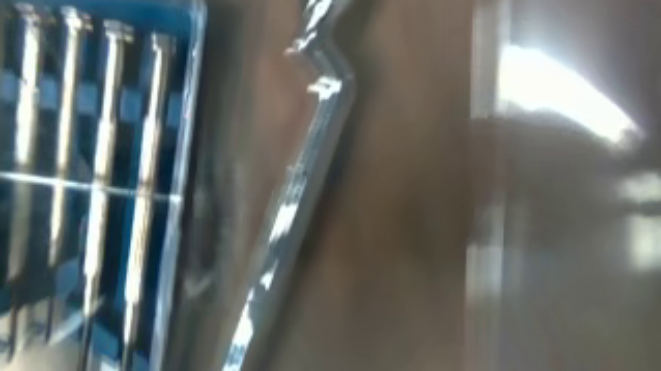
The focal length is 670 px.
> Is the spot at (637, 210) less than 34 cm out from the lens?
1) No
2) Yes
2)
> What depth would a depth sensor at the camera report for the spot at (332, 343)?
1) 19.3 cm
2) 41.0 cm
1)
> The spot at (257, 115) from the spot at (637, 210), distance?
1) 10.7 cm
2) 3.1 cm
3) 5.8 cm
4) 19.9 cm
1)
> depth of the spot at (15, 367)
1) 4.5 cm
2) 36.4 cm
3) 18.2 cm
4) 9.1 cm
3)
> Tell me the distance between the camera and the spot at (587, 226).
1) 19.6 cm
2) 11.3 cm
1)
